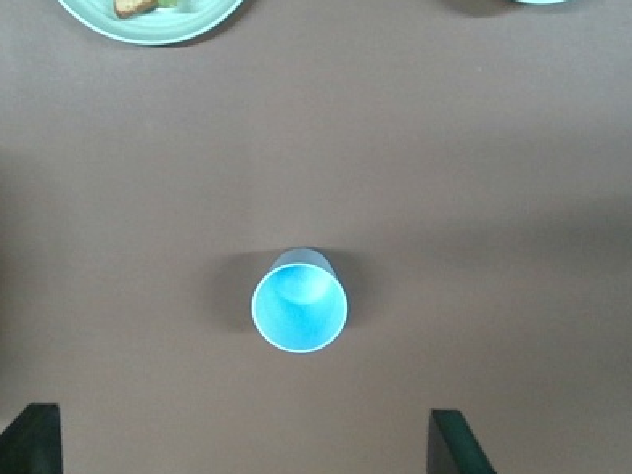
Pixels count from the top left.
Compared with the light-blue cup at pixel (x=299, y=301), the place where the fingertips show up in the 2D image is lower.
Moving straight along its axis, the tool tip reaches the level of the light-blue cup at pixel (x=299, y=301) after 0.41 metres.
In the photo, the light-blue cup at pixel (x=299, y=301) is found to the right of the gripper.
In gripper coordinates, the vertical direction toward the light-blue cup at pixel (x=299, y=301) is down.
